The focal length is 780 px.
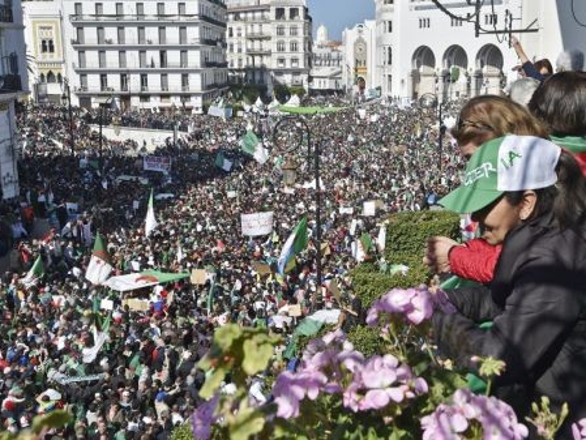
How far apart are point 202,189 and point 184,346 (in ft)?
53.6

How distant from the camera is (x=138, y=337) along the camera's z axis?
13.2 m

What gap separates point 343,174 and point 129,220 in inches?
367

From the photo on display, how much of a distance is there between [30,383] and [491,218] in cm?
1007

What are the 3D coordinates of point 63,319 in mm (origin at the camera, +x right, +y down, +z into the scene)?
(-4067, 1759, 14054)

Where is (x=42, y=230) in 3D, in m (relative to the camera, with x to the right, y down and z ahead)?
(-8.06, 0.34, 25.57)

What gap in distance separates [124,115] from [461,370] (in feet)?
196

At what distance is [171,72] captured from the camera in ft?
239

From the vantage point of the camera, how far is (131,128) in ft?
166

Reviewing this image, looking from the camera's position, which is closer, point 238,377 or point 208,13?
point 238,377

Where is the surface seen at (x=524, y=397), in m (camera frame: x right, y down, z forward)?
(0.72, 0.55, 2.40)

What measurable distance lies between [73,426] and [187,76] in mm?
66396

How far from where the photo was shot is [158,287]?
16031mm

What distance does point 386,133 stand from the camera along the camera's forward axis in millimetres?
44793

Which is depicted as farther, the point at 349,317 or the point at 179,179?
the point at 179,179

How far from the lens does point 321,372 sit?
1854 mm

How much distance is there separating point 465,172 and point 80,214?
24201mm

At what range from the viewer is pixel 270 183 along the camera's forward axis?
96.5 ft

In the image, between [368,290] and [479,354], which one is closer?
[479,354]

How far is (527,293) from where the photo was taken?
211 centimetres

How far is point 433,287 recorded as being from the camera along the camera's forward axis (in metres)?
2.34

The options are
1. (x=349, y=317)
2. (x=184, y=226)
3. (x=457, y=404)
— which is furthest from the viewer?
(x=184, y=226)

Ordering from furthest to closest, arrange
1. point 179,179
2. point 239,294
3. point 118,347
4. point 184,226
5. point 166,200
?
point 179,179 → point 166,200 → point 184,226 → point 239,294 → point 118,347
